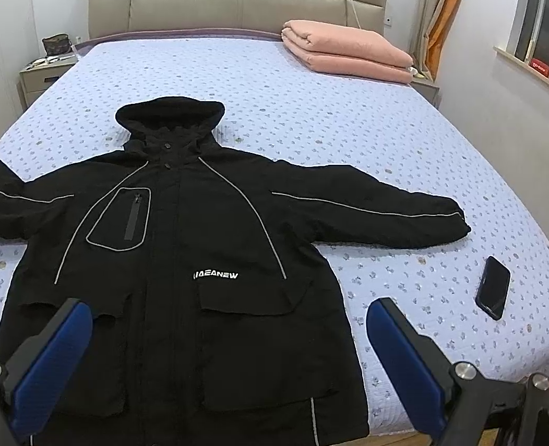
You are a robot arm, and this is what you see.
<question>The phone located at x=493, y=280 is how far from the camera in millimeters?</question>
<answer>about 612 mm</answer>
<question>Distance between the jacket located at x=174, y=276 and the bed located at x=335, y=130 please
Measure in millimeters.</question>
<answer>about 685 mm</answer>
<question>Which object has the greater depth, the bed located at x=335, y=130 or the spot at pixel x=466, y=260?</question>
<answer>the bed located at x=335, y=130</answer>
